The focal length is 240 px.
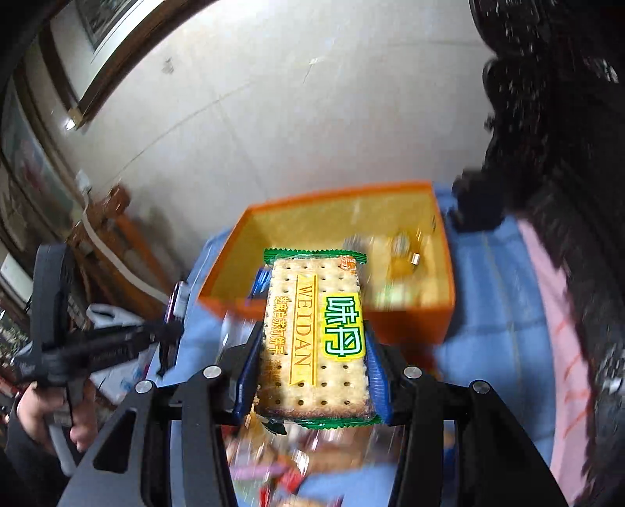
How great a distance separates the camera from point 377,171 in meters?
0.417

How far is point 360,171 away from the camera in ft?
1.391

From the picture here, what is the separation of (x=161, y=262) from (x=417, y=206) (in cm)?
89.4

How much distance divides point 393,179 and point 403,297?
0.230m

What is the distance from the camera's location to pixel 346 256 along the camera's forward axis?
133mm

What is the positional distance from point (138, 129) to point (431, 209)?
25.40 inches

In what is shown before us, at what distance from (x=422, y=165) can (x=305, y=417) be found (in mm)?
442

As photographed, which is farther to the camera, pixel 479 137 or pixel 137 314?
pixel 137 314

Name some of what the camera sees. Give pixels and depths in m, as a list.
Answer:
- orange box (406, 322): 0.228 m

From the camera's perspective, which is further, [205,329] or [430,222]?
[205,329]

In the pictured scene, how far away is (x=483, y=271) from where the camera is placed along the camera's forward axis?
314 mm

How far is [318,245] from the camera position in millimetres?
480

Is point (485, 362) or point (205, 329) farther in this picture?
point (205, 329)

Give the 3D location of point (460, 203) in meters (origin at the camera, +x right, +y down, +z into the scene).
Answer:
(0.237, -0.099, 0.328)

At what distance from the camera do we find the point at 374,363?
0.083 meters

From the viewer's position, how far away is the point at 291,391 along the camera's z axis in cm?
8.3

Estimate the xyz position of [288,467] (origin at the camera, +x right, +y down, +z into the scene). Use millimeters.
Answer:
(-28, 228, 197)

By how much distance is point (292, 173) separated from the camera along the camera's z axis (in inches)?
17.95
